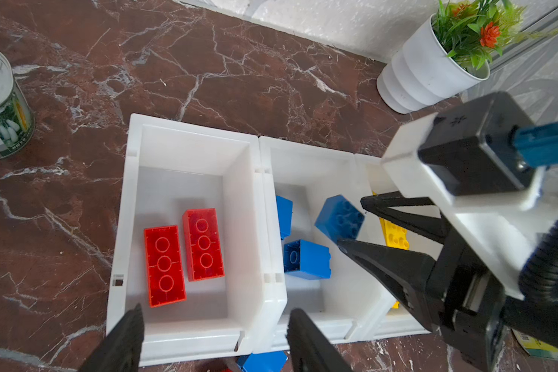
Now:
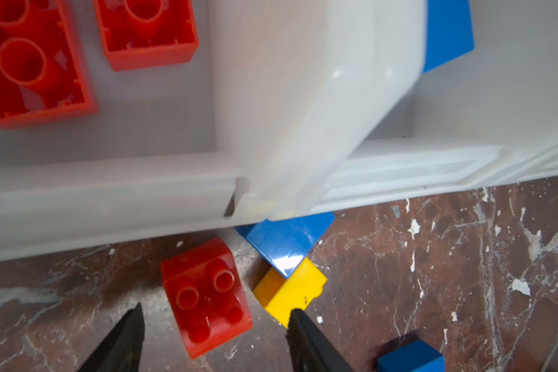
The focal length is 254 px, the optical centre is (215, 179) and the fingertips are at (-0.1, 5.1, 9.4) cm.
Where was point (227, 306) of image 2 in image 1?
out of view
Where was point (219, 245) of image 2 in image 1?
[229, 371]
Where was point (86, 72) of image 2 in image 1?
[186, 286]
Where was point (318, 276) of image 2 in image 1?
out of view
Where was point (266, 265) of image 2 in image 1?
out of view
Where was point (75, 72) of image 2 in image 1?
[183, 287]
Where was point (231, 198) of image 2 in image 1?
[237, 341]
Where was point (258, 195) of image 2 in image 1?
[248, 339]
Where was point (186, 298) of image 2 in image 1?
out of view
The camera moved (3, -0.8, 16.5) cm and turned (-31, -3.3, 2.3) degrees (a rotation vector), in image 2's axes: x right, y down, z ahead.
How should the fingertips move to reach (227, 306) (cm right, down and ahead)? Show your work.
Same point in image 1: out of view, so can't triangulate
Estimated depth ≈ 10.8 cm
Right of the camera ≈ 0.5 cm
Down from the camera ≈ 5.1 cm
From the fingertips = (right, down, depth) - fingertips = (0.5, 5.1, 10.8) - (-0.1, 5.1, 9.4) = (0.6, 0.0, 1.4) cm
Between the fingers? maybe
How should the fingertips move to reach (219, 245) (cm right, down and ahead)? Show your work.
Same point in image 1: (229, 371)
Lens distortion: small, but non-square pixels can throw off triangulation
Estimated depth ≈ 12.0 cm
Right of the camera ≈ 0.2 cm
Down from the camera ≈ 2.9 cm
From the fingertips = (right, down, depth) - fingertips = (0.2, 2.9, 12.0) - (-0.1, 5.1, 9.4) = (0.3, -2.2, 2.6) cm
Between the fingers? no
